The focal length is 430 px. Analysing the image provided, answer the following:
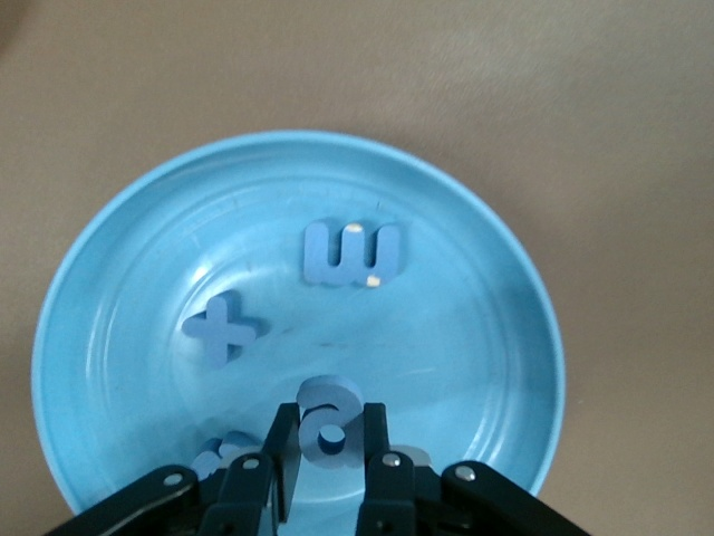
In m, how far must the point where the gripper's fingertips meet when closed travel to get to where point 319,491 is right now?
0.048

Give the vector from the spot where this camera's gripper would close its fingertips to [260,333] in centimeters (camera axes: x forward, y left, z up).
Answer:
(1.4, 3.0, 3.4)

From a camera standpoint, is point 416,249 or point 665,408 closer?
point 416,249

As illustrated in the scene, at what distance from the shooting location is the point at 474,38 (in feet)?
0.545

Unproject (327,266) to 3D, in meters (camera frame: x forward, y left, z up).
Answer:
(0.166, 0.012, 0.001)

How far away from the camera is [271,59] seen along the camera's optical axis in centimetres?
16.6

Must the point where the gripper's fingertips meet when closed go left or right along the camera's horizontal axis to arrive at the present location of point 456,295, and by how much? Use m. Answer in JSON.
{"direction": "right", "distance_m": 0.050}

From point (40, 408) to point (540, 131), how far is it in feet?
0.716

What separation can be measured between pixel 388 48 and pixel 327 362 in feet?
0.418

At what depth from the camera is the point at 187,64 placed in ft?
0.542

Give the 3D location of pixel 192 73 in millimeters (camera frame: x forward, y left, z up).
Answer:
(166, 65, 76)

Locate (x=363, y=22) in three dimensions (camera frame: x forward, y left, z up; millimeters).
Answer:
(164, -1, 95)

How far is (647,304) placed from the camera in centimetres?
18.5

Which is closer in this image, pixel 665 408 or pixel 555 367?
pixel 555 367

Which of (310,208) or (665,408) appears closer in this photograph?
(310,208)

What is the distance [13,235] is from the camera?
6.84 inches

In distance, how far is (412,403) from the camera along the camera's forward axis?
184 mm

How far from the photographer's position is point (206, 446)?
0.183m

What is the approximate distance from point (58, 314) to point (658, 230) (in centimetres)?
23.8

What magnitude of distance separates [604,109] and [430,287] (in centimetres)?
9.9

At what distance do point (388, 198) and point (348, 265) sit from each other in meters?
0.030

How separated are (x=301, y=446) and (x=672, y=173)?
0.595 feet

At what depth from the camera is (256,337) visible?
0.172 m

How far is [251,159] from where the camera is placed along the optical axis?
0.152 meters

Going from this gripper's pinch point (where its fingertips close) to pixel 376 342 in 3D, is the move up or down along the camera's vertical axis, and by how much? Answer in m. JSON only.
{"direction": "up", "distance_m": 0.030}
